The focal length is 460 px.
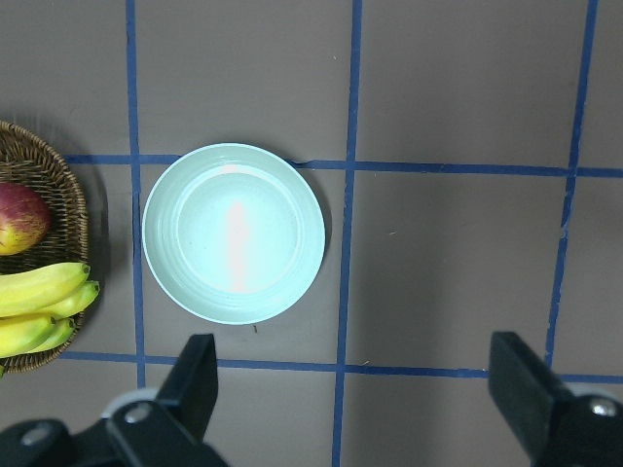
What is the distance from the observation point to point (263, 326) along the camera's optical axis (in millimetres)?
533

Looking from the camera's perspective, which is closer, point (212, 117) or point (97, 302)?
point (212, 117)

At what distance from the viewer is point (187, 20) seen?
1.575ft

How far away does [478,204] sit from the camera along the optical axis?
502 millimetres

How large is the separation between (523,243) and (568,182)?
0.081 metres

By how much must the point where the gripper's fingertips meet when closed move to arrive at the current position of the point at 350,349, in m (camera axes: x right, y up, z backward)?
(0.025, -0.100, -0.375)

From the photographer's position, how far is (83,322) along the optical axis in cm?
53.9

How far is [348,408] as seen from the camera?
1.793 feet

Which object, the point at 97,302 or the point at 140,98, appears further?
the point at 97,302

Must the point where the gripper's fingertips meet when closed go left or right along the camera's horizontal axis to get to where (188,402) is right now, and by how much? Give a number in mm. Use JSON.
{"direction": "left", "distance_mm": 45}

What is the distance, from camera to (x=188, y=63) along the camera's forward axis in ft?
1.598

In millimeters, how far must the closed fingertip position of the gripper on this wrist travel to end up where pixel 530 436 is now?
62

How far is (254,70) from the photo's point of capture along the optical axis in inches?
19.13

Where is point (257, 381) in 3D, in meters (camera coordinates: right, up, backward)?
(-0.074, -0.179, -0.545)

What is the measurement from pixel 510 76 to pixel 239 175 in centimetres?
30.7

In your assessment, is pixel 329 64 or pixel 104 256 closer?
pixel 329 64

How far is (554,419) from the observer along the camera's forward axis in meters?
0.106

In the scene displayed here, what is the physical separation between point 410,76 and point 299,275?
0.807ft

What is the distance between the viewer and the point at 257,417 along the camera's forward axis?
0.552 meters

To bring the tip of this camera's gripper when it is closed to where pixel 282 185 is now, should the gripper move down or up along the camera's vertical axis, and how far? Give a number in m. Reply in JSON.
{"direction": "up", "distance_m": 0.089}

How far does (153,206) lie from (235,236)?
0.093m

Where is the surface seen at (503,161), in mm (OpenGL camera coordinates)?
(200, 76, -494)

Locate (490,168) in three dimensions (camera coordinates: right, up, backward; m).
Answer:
(0.185, 0.069, -0.495)

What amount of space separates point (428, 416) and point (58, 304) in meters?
0.429

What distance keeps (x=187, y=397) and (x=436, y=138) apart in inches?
17.08
